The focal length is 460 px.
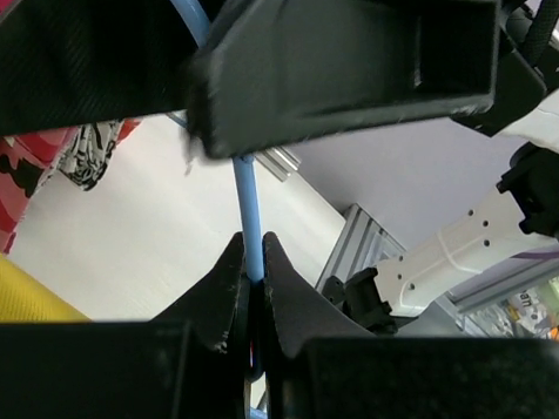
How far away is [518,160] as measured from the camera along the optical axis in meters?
0.46

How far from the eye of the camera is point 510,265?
33.95 inches

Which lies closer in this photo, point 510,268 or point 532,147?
point 532,147

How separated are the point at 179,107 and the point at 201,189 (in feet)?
1.83

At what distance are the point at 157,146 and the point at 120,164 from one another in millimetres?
80

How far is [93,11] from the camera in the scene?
0.10m

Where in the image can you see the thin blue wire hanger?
(244,196)

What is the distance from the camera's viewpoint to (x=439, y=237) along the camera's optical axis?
20.47 inches

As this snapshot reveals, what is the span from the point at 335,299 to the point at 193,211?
0.24 meters

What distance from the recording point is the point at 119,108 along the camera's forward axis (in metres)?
0.11

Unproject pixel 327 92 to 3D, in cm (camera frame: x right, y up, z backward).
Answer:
(0.7, 1.8, -6.9)

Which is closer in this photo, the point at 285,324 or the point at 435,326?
the point at 285,324

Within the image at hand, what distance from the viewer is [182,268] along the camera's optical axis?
23.15 inches

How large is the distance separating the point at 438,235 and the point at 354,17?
482 millimetres

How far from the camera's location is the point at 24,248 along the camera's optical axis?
1.554 feet

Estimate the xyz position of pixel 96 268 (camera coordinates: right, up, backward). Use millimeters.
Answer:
(-208, -67, -513)

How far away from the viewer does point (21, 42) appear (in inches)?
3.48

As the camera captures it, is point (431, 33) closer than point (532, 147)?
Yes
